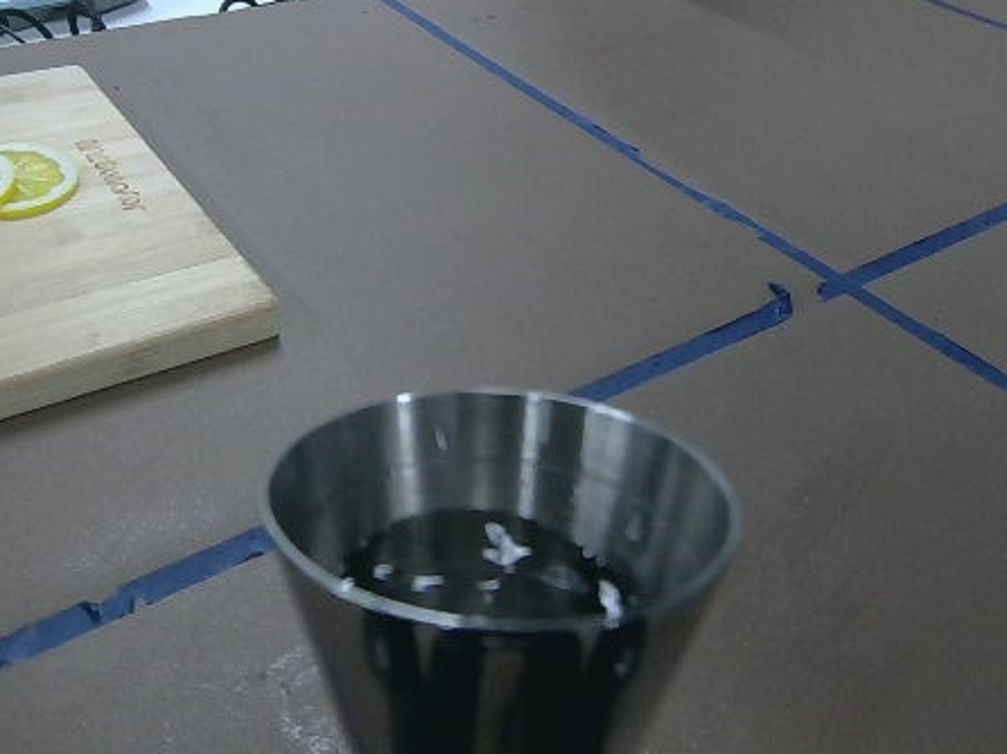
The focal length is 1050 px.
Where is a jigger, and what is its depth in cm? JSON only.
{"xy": [506, 558], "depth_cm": 13.1}
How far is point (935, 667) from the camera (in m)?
0.30
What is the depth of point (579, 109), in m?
0.60
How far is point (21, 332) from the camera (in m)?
0.37
